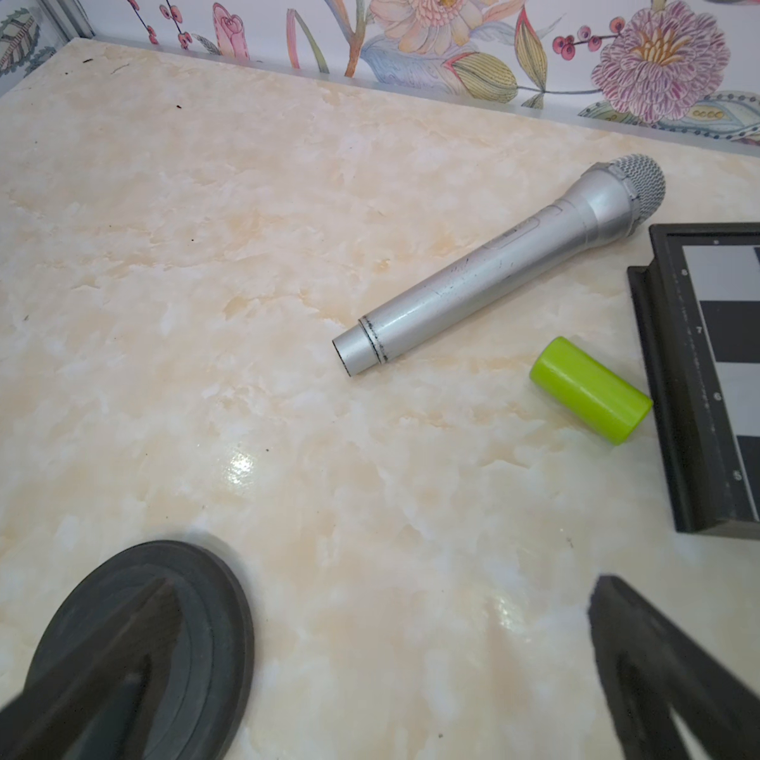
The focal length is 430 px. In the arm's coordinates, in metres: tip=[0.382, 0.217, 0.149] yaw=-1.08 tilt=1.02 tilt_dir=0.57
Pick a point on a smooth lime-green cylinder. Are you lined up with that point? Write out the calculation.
Smooth lime-green cylinder: pixel (589, 391)
Spot straight below the gripper: (421, 627)
Offset right in the picture: about 0.098 m
Offset up in the picture: about 0.105 m
Picture right, in the arm's axes = (cos(yaw), sin(yaw)) = (cos(-1.08), sin(-1.08)) = (0.471, -0.882)
Picture up, in the arm's axes = (-sin(yaw), cos(yaw)) = (0.882, 0.471)
Move = offset right * picture right + offset up * picture up = 0.098 * (0.471, -0.882) + 0.105 * (0.882, 0.471) = (0.139, -0.037) m
Goal = tip + move = (0.382, 0.217) + (0.139, -0.037) = (0.521, 0.180) m
Length of the move = sqrt(0.139^2 + (-0.037)^2) = 0.144 m
Lined up (within 0.02 m)? 0.144 >= 0.02, so no
